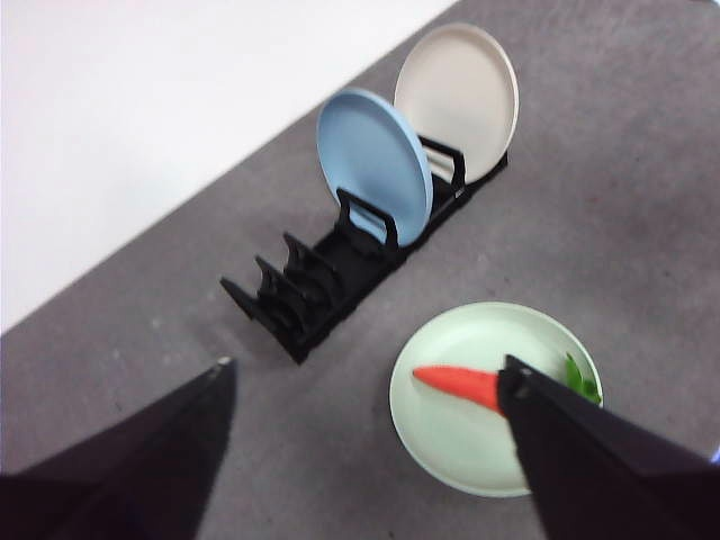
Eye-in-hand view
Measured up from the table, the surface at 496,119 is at 9.1 cm.
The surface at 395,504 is 0.0 cm above the table.
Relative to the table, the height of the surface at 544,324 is 1.7 cm.
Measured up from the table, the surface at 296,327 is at 2.3 cm.
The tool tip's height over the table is 39.0 cm.
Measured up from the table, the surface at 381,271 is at 1.7 cm.
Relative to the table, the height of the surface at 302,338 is 2.3 cm.
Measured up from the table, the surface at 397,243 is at 3.6 cm.
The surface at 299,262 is 2.9 cm above the table.
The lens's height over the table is 50.7 cm.
